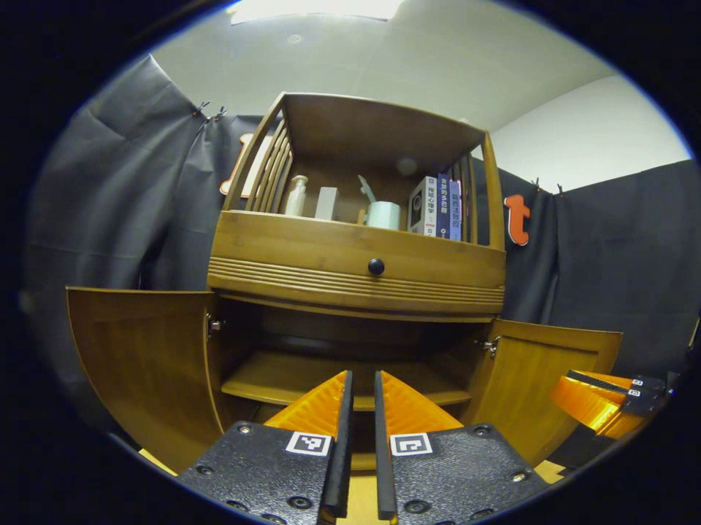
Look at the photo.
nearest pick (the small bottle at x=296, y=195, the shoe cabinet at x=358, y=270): the shoe cabinet
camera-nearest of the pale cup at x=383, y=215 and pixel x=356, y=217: the pale cup at x=383, y=215
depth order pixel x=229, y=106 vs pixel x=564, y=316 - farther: pixel x=229, y=106
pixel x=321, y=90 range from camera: 1528 mm
